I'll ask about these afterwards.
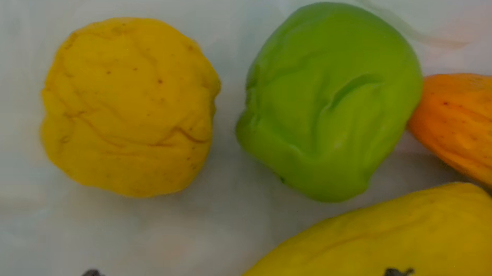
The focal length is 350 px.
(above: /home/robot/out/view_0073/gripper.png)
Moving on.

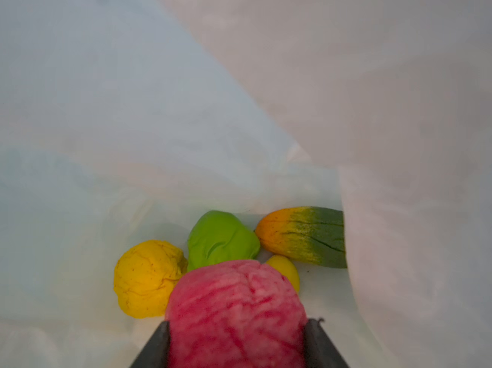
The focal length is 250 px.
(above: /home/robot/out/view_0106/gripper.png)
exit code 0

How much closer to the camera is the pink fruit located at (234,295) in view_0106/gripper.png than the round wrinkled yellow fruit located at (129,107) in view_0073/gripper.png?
0.036 m.

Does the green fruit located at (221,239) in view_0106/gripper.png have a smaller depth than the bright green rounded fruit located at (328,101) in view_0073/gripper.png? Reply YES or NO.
NO.

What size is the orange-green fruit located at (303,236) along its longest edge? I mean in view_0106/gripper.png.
~0.084 m.

